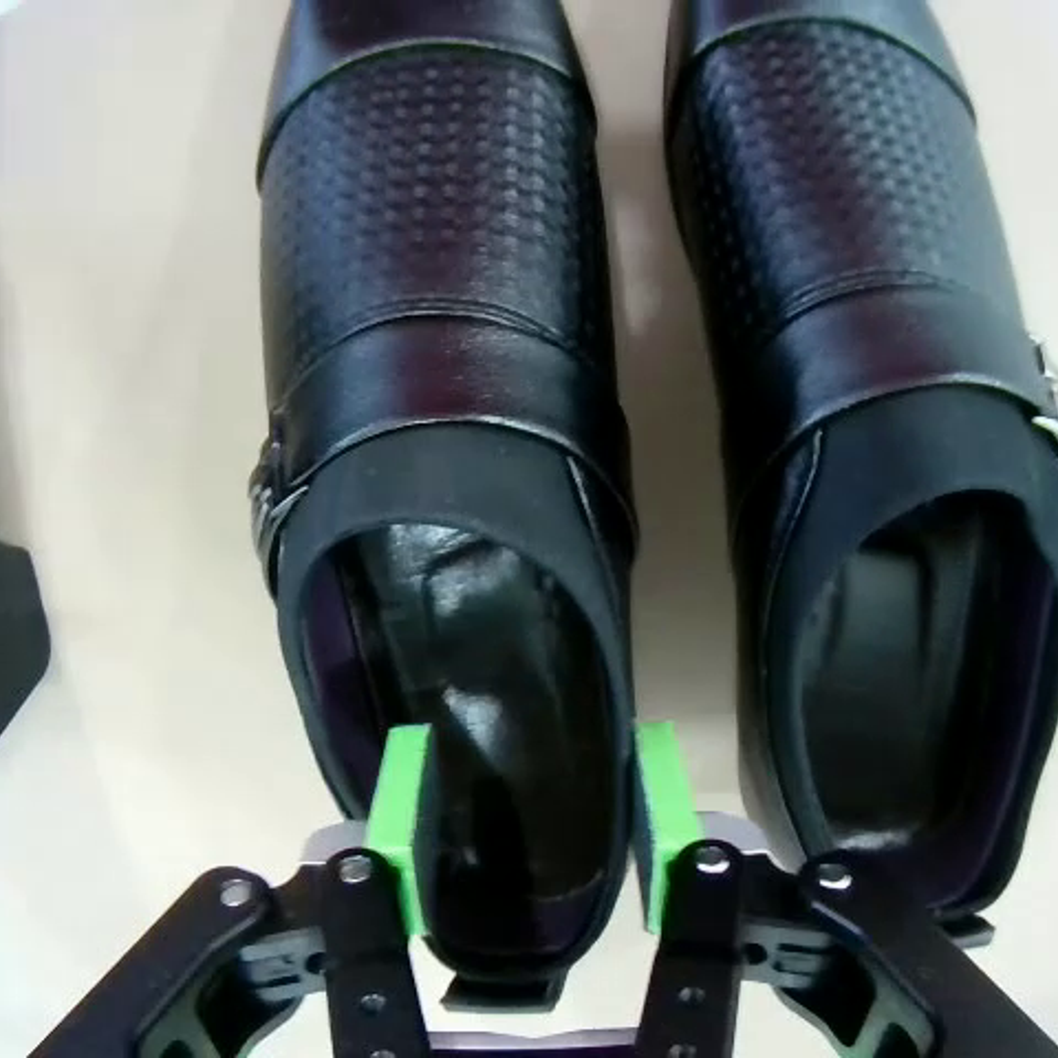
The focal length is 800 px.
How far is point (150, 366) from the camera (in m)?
0.218
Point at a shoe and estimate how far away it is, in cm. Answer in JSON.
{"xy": [444, 508], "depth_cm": 12.7}
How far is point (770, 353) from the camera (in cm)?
14.0
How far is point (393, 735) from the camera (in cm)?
13.6
